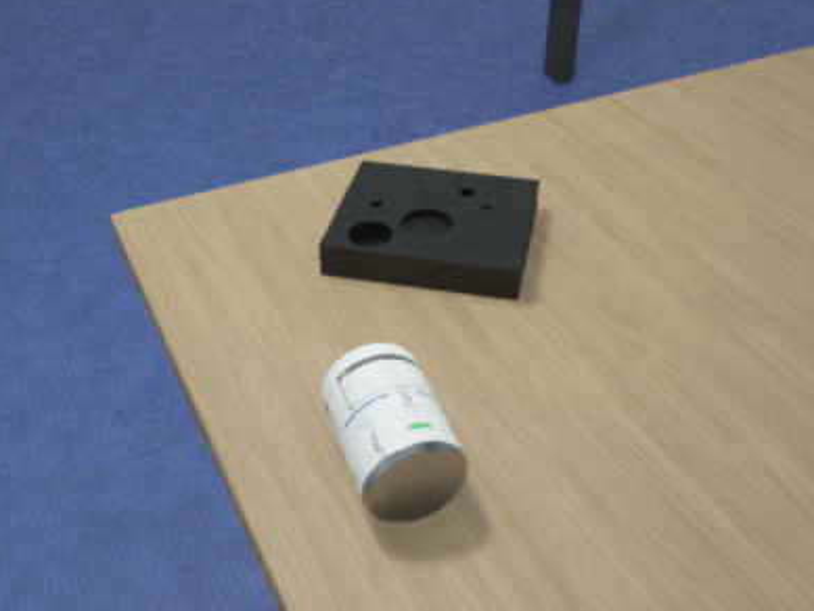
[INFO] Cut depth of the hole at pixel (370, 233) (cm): 1.9
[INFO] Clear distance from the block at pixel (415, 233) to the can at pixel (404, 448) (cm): 14.6
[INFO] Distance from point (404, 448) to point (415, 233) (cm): 31.6
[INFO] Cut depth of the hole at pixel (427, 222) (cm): 0.9
